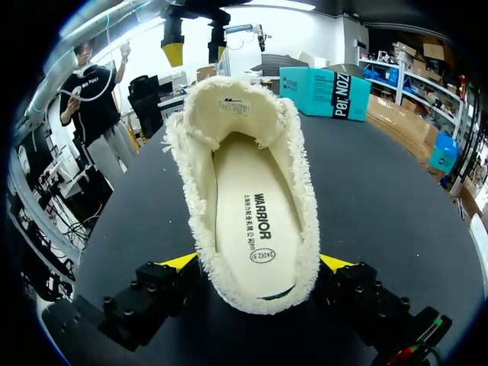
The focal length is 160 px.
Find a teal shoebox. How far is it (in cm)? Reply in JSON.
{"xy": [319, 91], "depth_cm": 34.2}
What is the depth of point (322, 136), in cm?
29.9
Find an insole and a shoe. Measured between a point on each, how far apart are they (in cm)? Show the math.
Insole: pixel (258, 238), depth ≈ 10.8 cm
Shoe: pixel (234, 141), depth ≈ 16.2 cm
Offset across the image ≈ 8.9 cm
Depth offset = 16.2 - 10.8 = 5.4 cm
Total distance = √(offset across the image² + depth offset²) = √(8.9² + 5.4²) = 10.4 cm
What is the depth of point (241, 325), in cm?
8.7
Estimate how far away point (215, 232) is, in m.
0.109
